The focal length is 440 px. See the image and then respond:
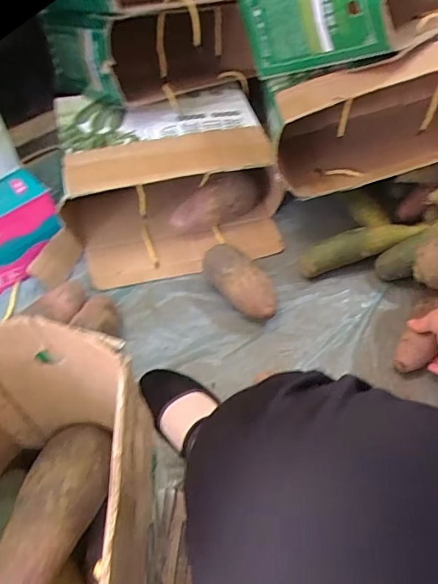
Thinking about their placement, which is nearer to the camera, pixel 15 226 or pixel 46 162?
pixel 15 226

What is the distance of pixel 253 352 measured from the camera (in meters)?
0.678

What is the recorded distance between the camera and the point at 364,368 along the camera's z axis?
26.42 inches

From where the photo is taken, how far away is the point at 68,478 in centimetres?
34.7

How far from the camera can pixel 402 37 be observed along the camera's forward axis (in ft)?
2.251

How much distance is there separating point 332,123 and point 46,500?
2.641 feet

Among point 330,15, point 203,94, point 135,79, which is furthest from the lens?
point 135,79

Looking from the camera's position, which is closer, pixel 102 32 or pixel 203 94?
pixel 102 32

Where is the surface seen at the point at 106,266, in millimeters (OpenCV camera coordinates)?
(-191, -43, 747)

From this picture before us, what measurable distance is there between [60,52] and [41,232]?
1.226 feet

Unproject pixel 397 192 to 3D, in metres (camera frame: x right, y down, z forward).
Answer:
(0.331, -0.183, 0.812)

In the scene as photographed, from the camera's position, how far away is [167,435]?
55.1 cm

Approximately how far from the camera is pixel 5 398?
13.65 inches

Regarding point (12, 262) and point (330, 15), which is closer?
point (330, 15)

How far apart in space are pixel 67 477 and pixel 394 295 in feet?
1.944

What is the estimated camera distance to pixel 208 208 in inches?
30.34

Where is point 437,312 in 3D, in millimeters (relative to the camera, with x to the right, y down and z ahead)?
(292, 27, 585)

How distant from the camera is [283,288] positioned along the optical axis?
0.748 m

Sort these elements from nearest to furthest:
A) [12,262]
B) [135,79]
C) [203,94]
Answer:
[12,262]
[203,94]
[135,79]

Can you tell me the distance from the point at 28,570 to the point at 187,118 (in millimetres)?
713

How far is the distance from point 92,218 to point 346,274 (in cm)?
44.3

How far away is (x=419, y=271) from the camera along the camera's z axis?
0.642 metres

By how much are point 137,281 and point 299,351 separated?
11.71 inches
